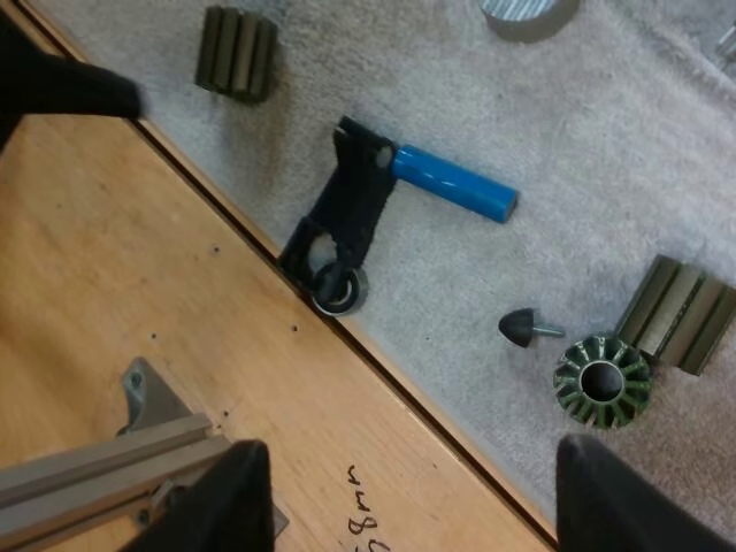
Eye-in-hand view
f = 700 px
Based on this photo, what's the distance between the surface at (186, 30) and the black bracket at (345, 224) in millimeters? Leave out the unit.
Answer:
165
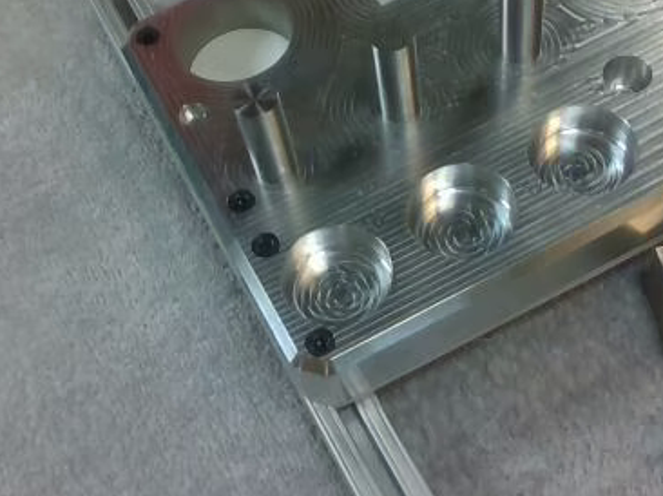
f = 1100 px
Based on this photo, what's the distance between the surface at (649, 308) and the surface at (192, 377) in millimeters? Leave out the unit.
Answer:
185
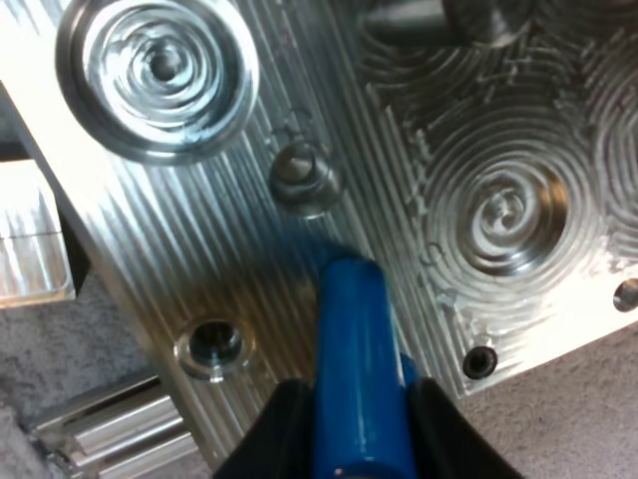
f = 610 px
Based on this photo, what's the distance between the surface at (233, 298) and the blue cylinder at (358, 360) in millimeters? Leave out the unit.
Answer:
52
